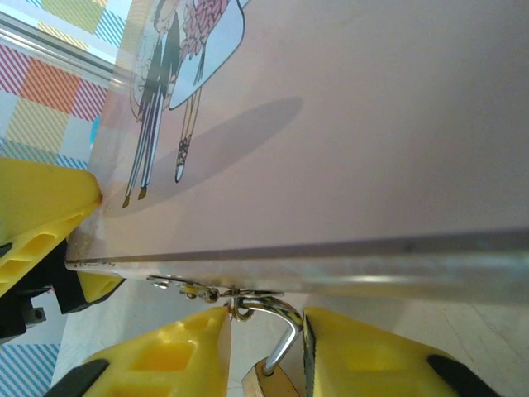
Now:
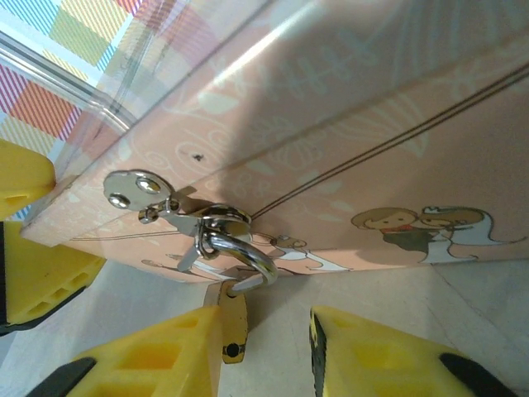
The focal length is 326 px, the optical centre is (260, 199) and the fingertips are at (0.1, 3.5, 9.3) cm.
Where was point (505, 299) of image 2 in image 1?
[518, 321]
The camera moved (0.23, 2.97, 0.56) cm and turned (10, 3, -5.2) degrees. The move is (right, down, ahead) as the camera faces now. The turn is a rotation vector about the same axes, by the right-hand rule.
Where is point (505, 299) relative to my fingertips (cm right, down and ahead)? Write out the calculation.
In image 1: (518, 321)
Lens distortion: small
Without the rotation = (518, 321) rotated by (-10, -3, 5.2) degrees = (498, 409)
Parallax in y = 409 - 299 = 110 px
Pixels from centre = 409 - 199 = 210 px
Depth = (focal length · move down - pixels from centre · move ahead) / parallax = (326 · 2.97 - 210 · 0.56) / 110 = (968.22 - 117.6) / 110 = 850.62 / 110 = 7.7 cm
Right of the camera = (x - centre x) · depth / focal length = (505 - 260) · 7.7 / 326 = 5.8 cm
Down from the camera = (y - centre y) · depth / focal length = (299 - 199) · 7.7 / 326 = 2.4 cm
From the fingertips = (right, down, depth) - fingertips = (5.8, 2.4, 7.7) - (0.1, 3.5, 9.3) = (5.7, -1.1, -1.6) cm
Between the fingers? no
